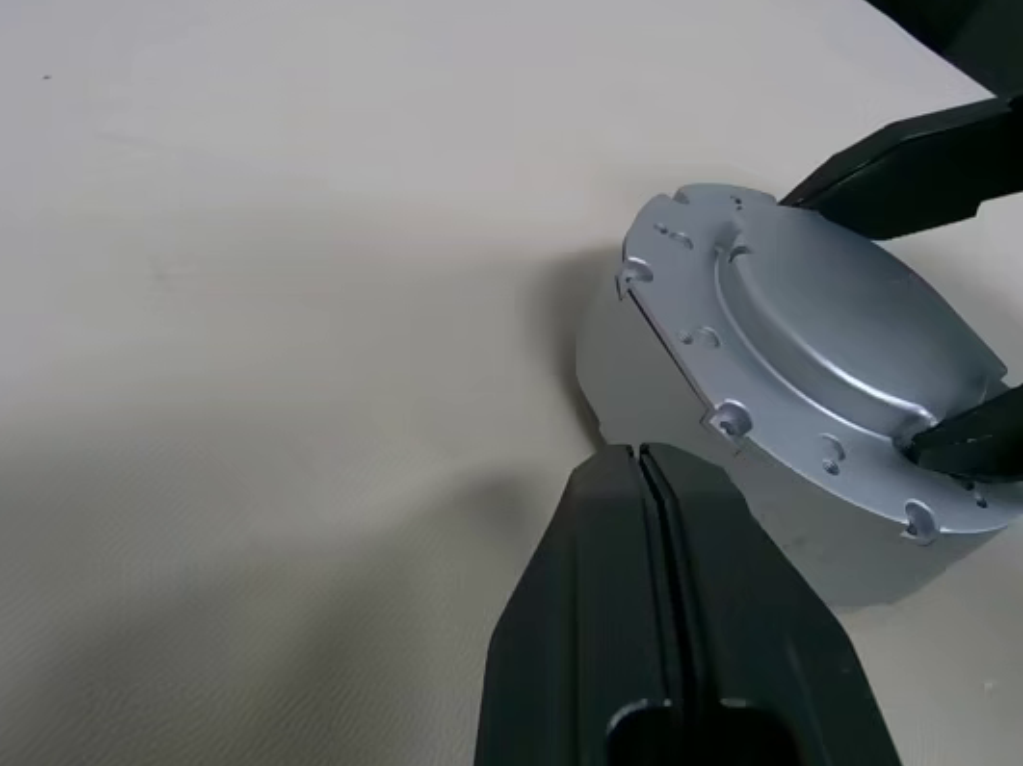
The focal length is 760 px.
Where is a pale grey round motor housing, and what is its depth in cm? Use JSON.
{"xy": [758, 339], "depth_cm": 13.7}
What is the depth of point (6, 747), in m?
0.089
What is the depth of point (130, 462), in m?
0.120
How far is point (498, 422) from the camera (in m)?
0.156
